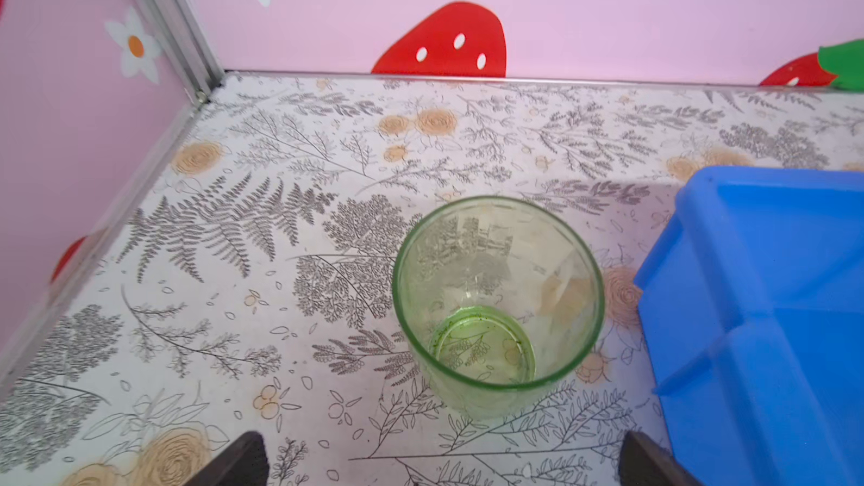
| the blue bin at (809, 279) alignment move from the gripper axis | Right: 0.212 m, then down: 0.023 m. |
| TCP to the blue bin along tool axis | 0.114 m. |
